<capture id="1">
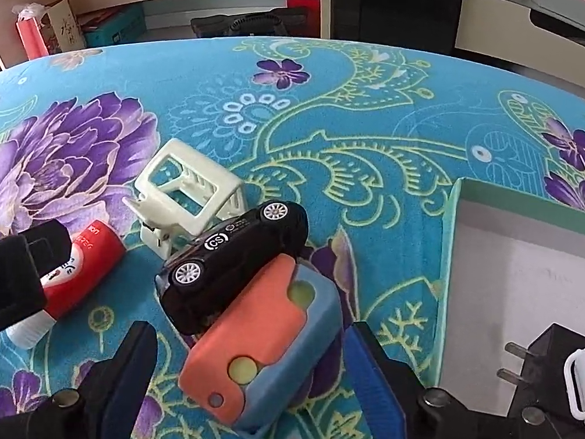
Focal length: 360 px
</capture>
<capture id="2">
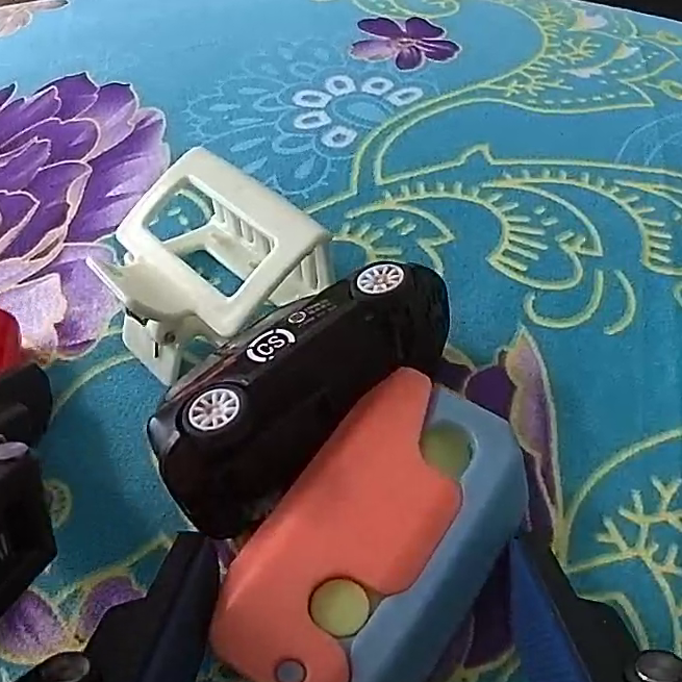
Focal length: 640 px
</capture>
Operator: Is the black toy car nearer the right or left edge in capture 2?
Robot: left
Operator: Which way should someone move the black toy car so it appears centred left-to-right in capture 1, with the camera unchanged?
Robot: right
